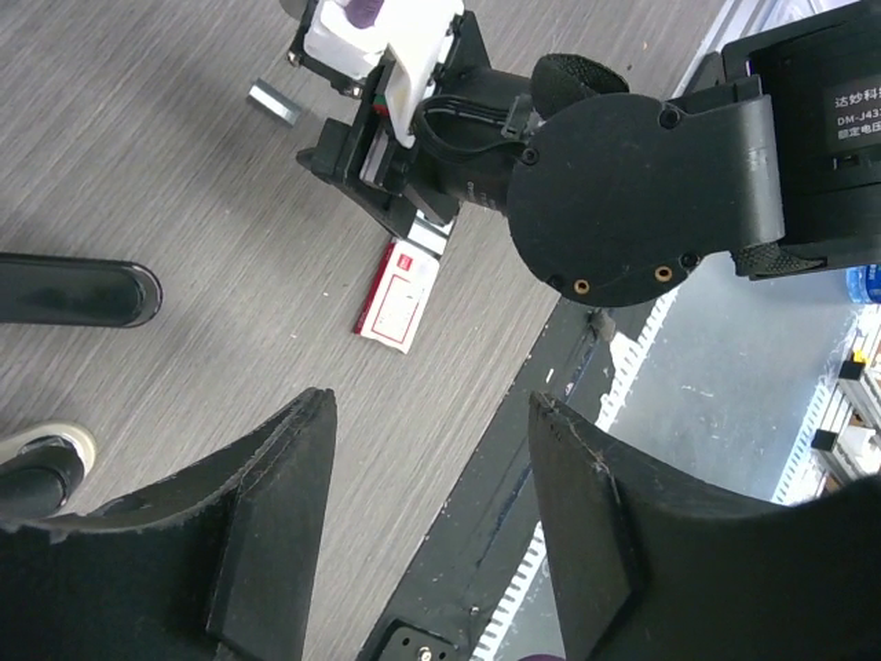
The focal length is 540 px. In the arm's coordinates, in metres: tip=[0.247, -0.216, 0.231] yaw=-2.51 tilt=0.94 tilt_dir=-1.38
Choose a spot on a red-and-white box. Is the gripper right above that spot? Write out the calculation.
Red-and-white box: at (405, 278)
Going straight down, the gripper lands at: (254, 344)
Error right in the image ≈ 0.100 m
Error up in the image ≈ 0.042 m
Image right, in the arm's axes = (cos(yaw), sin(yaw)) = (cos(-2.51), sin(-2.51)) = (-0.807, -0.590)
Image up, in the arm's axes = (-sin(yaw), cos(yaw)) = (0.590, -0.807)
Move = error right × image right + error up × image up = 0.100 × (-0.807, -0.590) + 0.042 × (0.590, -0.807) = (-0.056, -0.093) m
Target = tip + move = (0.247, -0.216) + (-0.056, -0.093) = (0.191, -0.309) m
Length of the move = √((-0.056)² + (-0.093)²) = 0.109 m
Lined up (within 0.02 m)? 0.109 ≥ 0.02, so no
